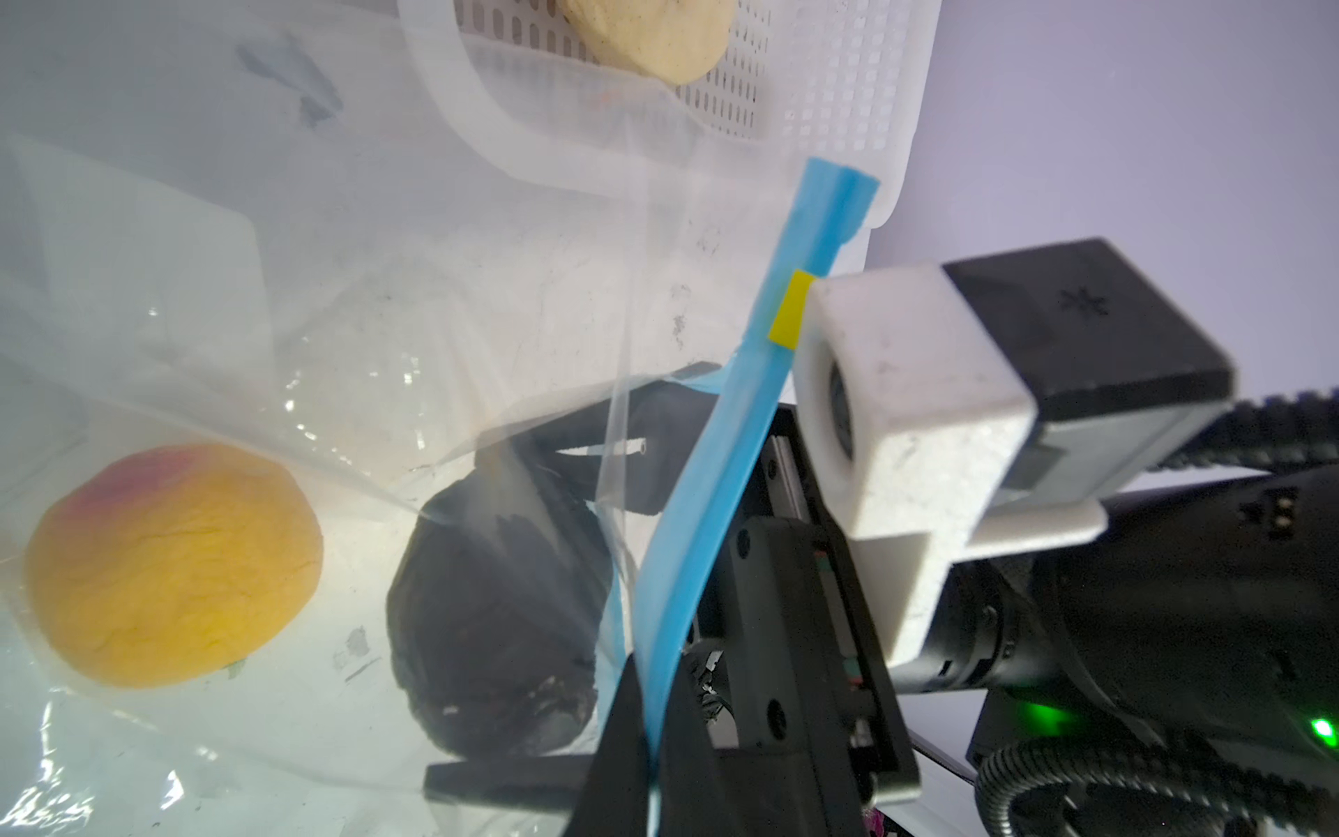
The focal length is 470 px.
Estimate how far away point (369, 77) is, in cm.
19.2
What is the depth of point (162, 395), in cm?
17.2
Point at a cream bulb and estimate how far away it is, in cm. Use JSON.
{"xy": [653, 35], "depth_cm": 21.7}
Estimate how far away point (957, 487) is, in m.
0.060
